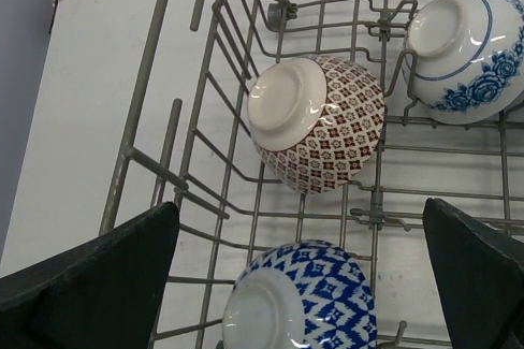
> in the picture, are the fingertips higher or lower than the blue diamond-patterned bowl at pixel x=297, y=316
Higher.
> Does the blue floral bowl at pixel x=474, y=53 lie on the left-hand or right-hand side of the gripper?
Right.
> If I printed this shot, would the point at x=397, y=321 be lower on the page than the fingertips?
Yes.
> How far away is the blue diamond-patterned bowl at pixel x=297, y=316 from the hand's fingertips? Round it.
12 cm.
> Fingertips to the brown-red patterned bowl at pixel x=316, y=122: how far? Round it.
11 cm.
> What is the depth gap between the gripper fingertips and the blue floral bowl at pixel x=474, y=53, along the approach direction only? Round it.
16 cm.
